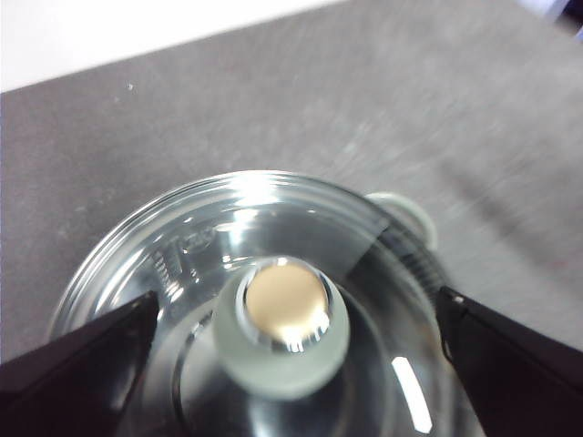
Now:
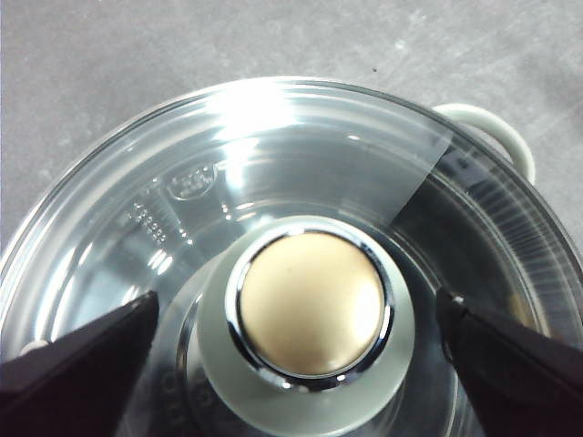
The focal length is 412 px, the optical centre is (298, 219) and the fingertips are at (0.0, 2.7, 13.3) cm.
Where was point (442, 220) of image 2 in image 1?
[385, 279]
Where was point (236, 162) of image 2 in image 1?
[230, 227]
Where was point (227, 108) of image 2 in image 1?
[226, 190]
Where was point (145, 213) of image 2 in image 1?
[162, 260]
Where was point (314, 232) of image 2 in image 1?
[290, 264]
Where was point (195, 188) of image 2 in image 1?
[198, 244]
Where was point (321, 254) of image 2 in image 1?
[293, 276]
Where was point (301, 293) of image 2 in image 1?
[282, 298]
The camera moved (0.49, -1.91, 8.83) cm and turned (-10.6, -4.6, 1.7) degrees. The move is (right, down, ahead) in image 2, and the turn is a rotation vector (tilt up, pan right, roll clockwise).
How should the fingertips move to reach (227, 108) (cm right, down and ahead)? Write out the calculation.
Match in image 1: (226, 190)
Lens distortion: small
Without the rotation = (226, 190) rotated by (10.6, 4.6, -1.7) degrees = (256, 114)
Disparity in x = 256 - 227 = 29 px
Pixels from centre = 256 - 298 = -42 px
Depth = (focal length * move right - pixels from centre * move ahead) / disparity = (412 * 0.49 - (-42) * 8.83) / 29 = (201.88 - (-370.86)) / 29 = 572.74 / 29 = 19.7 cm
Right of the camera = (x - centre x) * depth / focal length = (227 - 298) * 19.7 / 412 = -3.4 cm
Down from the camera = (y - centre y) * depth / focal length = (108 - 219) * 19.7 / 412 = -5.3 cm
From the fingertips = (right, down, depth) - fingertips = (-3.4, -5.3, 19.7) - (0.0, 2.7, 13.3) = (-3.4, -8.0, 6.4) cm
If I closed now, would that point be between the fingertips? no
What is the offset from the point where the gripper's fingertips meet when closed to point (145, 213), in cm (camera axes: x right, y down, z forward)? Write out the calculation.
Match in image 1: (162, 260)
Lens distortion: small
Without the rotation = (162, 260) rotated by (10.6, 4.6, -1.7) degrees = (198, 187)
Disparity in x = 198 - 145 = 53 px
Pixels from centre = 198 - 298 = -100 px
Depth = (focal length * move right - pixels from centre * move ahead) / disparity = (412 * 0.49 - (-100) * 8.83) / 53 = (201.88 - (-883)) / 53 = 1084.88 / 53 = 20.5 cm
Right of the camera = (x - centre x) * depth / focal length = (145 - 298) * 20.5 / 412 = -7.6 cm
Down from the camera = (y - centre y) * depth / focal length = (213 - 219) * 20.5 / 412 = -0.3 cm
From the fingertips = (right, down, depth) - fingertips = (-7.6, -0.3, 20.5) - (0.0, 2.7, 13.3) = (-7.6, -3.0, 7.2) cm
If I closed now, would that point be between the fingertips? no
